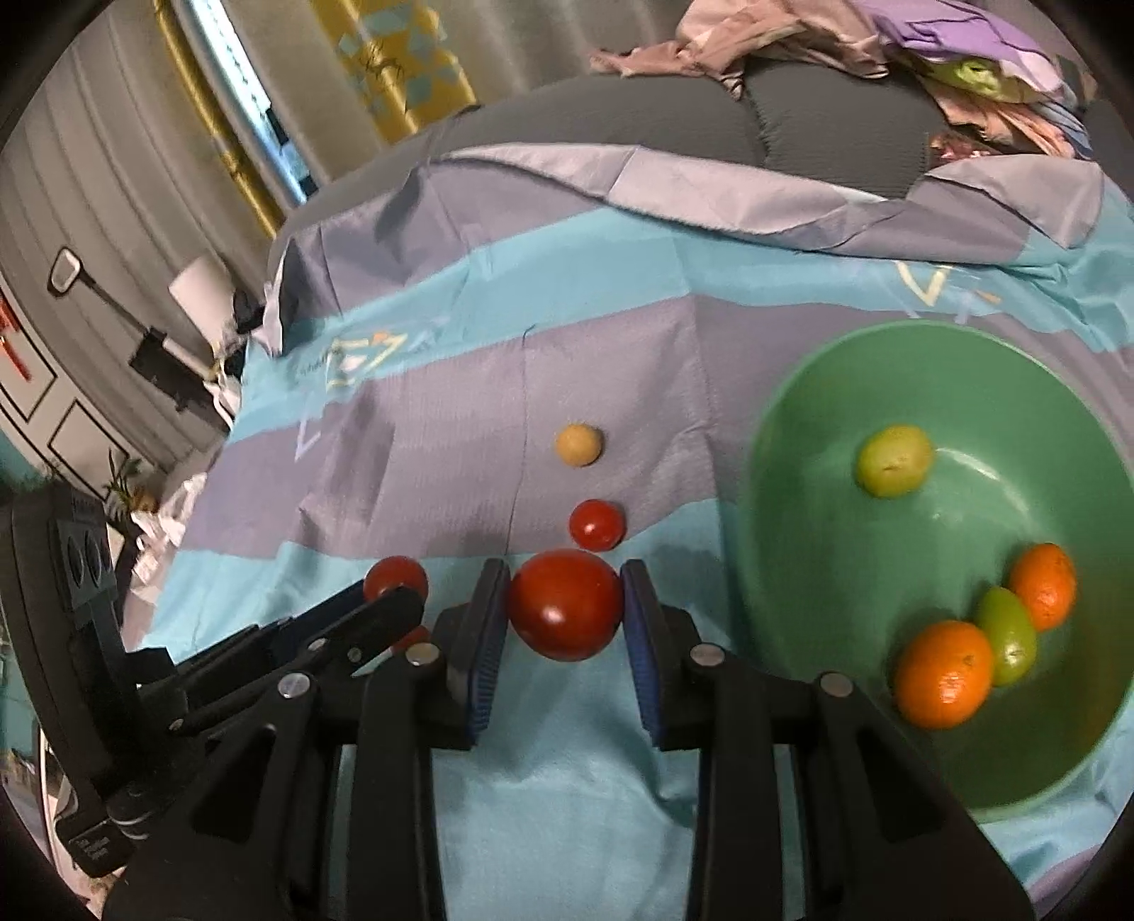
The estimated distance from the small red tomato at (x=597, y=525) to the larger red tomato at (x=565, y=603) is 110mm.
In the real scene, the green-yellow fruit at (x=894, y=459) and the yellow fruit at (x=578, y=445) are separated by 172mm, point to point.
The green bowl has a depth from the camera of 180mm.
